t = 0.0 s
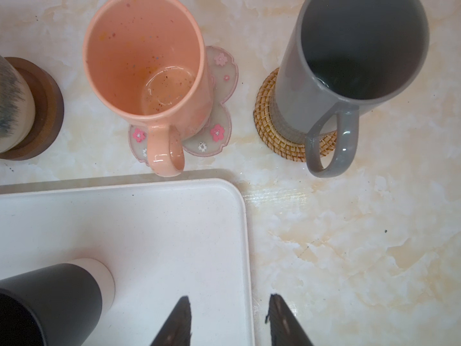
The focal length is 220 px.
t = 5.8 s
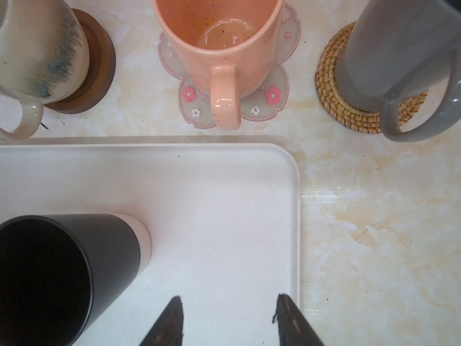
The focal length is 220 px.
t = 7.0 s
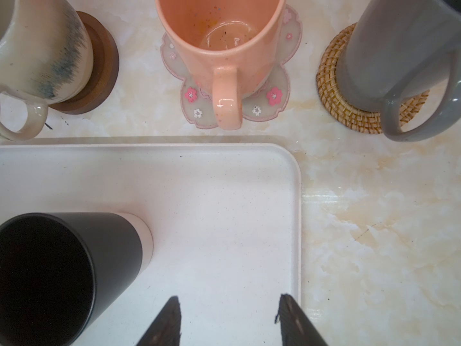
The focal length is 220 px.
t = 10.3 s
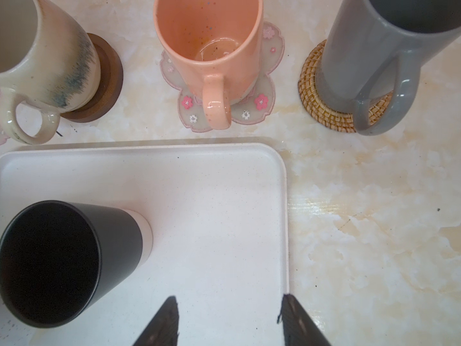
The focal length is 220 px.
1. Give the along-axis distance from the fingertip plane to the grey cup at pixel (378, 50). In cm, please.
About 10.7 centimetres
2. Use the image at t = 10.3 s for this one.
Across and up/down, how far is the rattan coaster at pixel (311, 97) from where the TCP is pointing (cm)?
9.8 centimetres to the right; 6.0 centimetres up
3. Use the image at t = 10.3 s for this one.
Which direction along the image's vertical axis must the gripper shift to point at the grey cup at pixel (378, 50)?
Up
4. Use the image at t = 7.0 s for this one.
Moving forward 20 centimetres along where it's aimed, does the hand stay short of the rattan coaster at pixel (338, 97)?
No
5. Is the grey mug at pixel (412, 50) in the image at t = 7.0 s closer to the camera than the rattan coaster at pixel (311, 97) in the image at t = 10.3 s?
Yes
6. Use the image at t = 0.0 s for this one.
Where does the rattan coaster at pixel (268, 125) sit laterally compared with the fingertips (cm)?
4.8 centimetres to the right
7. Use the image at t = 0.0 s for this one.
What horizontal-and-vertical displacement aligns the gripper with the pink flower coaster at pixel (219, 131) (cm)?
0.8 centimetres to the left; 2.7 centimetres up
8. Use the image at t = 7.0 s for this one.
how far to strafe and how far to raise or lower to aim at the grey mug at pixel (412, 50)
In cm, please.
11.3 centimetres to the right; 9.7 centimetres up
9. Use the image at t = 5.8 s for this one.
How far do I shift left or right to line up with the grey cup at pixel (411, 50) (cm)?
11.3 centimetres to the right
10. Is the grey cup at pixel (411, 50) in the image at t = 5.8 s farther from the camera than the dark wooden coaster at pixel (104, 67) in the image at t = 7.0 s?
No
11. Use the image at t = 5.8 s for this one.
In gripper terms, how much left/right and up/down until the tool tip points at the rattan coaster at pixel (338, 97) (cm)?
11.3 centimetres to the right; 6.3 centimetres up
